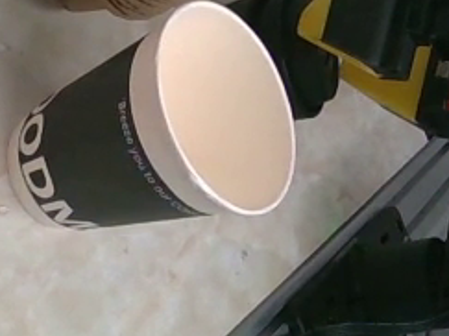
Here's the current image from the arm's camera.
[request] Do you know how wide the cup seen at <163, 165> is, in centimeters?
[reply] around 7.3 centimeters
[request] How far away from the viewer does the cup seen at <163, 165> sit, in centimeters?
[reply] around 26.6 centimeters
